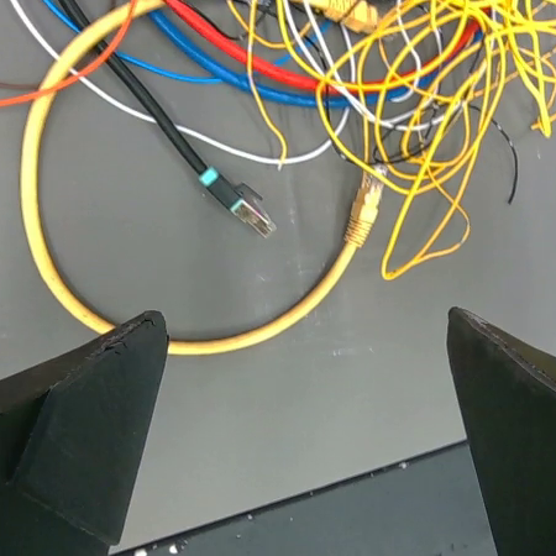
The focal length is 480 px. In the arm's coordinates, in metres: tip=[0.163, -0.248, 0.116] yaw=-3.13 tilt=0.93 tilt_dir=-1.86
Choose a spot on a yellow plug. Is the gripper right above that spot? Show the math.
Yellow plug: at (351, 11)
Where the gripper would land: (233, 297)
Offset right in the picture ≈ 0.054 m
Offset up in the picture ≈ 0.143 m
Picture right, in the arm's axes = (cos(yaw), sin(yaw)) = (cos(-3.13), sin(-3.13)) = (-1.000, -0.012)
Picture up, in the arm's axes = (-sin(yaw), cos(yaw)) = (0.012, -1.000)
Move = offset right × picture right + offset up × picture up = 0.054 × (-1.000, -0.012) + 0.143 × (0.012, -1.000) = (-0.052, -0.144) m
Goal = tip + move = (0.163, -0.248) + (-0.052, -0.144) = (0.111, -0.392) m
Distance to move = √((-0.052)² + (-0.144)²) = 0.153 m
Lined up (within 0.02 m)? 0.153 ≥ 0.02, so no
